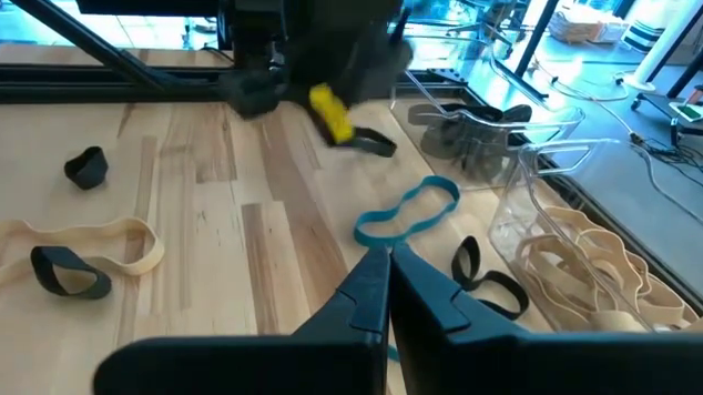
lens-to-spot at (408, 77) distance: 0.492 m
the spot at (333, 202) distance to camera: 0.403 m
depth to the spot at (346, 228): 0.377 m
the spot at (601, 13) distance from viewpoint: 3.845 m
